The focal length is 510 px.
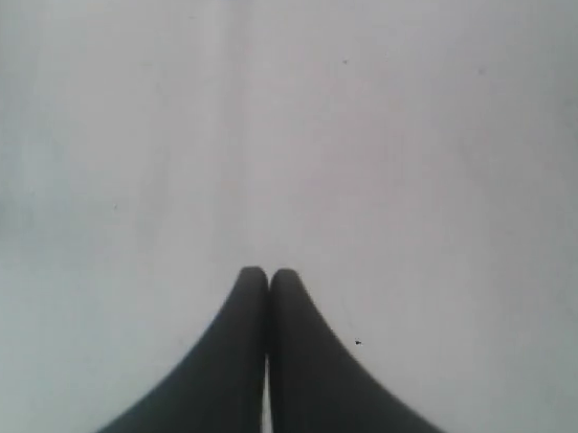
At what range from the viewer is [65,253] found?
320mm

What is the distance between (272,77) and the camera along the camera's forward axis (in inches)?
14.54

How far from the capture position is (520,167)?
1.160 feet

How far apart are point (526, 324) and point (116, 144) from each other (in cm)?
28.2

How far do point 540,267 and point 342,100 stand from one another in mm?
167

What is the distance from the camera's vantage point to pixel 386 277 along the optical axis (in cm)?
32.5

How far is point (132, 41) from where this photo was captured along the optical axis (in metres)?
0.38

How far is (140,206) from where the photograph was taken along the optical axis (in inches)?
13.04

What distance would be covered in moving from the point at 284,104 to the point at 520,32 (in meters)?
0.19

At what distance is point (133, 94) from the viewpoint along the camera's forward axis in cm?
35.9

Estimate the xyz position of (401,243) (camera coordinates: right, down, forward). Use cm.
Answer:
(7.1, 1.7, 33.2)

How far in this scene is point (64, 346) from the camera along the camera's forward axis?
0.30 metres

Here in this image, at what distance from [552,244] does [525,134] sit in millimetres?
79

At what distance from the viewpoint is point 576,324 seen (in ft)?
1.05

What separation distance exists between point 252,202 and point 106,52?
0.16m

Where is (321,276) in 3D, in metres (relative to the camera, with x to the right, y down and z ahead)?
(0.020, 0.037, 0.322)

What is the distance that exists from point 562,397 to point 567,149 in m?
0.16

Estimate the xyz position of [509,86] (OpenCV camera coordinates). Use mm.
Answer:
(159, -94, 377)
